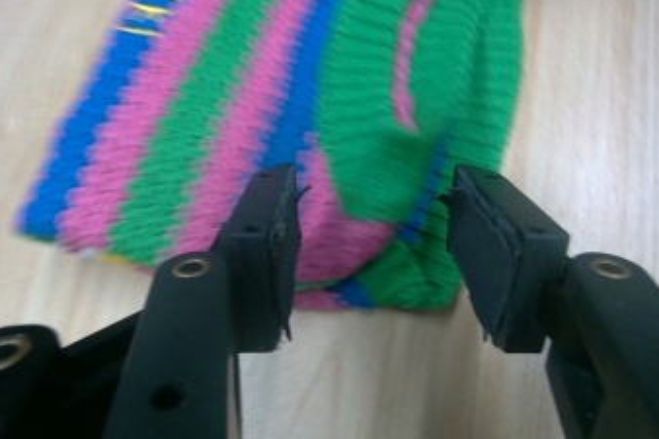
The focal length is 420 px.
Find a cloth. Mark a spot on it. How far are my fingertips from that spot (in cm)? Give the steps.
Where the fingertips would meet: at (381, 212), depth ≈ 11.2 cm
Cloth: at (225, 98), depth ≈ 14.7 cm
Forward = object depth - fingertip depth = 14.7 - 11.2 = 3.5 cm
Right of the fingertips ≈ -5.1 cm
Down from the fingertips ≈ -3.9 cm
Distance = sqrt(forward^2 + right^2 + down^2) = sqrt(3.5^2 + (-5.1)^2 + (-3.9)^2) = 7.3 cm
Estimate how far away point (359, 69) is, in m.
0.141
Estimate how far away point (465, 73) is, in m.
0.134
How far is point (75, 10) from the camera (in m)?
0.194
